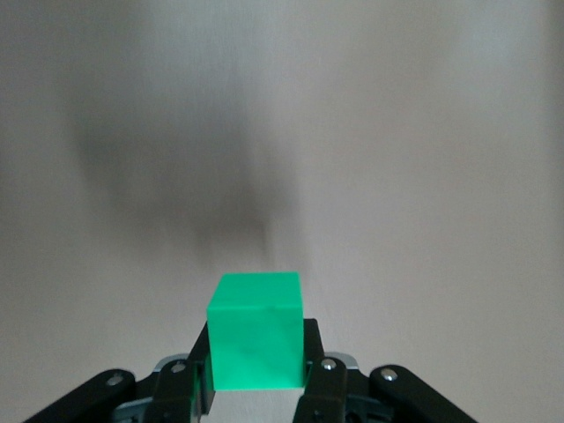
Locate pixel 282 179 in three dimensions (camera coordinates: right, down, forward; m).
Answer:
(-0.001, -0.024, 0.245)

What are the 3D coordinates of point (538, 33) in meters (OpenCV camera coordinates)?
(0.205, -0.144, 0.273)

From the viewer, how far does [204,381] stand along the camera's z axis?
0.404 feet

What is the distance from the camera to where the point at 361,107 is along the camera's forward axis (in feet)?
0.829

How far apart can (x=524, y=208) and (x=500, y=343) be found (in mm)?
110

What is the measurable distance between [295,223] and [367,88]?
0.114 m

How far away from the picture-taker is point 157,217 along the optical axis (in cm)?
23.1

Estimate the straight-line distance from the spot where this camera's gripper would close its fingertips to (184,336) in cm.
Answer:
9.5

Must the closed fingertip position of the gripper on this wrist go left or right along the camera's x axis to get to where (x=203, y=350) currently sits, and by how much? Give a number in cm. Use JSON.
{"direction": "left", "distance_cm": 2.0}

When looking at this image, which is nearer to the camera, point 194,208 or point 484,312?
point 194,208

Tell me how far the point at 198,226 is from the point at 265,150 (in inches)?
2.79

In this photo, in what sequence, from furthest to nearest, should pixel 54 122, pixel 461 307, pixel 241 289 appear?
pixel 461 307
pixel 54 122
pixel 241 289

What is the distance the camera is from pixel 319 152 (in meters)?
0.248

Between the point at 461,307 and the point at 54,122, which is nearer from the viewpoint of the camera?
the point at 54,122

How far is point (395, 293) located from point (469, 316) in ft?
0.217

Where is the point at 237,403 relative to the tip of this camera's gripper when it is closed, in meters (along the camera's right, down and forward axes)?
(-0.022, 0.075, 0.077)

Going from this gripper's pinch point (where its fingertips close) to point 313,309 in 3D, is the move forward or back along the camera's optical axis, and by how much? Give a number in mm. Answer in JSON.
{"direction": "forward", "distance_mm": 85}

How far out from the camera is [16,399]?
0.716ft

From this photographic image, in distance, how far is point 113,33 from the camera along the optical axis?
22.6 centimetres

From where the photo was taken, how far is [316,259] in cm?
24.9

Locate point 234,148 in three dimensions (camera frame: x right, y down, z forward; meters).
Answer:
(-0.035, -0.045, 0.239)

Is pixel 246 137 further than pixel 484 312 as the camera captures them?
No

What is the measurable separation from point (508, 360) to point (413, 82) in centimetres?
23.5

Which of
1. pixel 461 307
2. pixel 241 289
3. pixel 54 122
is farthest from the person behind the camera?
pixel 461 307

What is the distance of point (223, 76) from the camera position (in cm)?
23.7

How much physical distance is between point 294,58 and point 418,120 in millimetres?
104

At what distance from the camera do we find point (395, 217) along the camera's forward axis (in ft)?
0.844
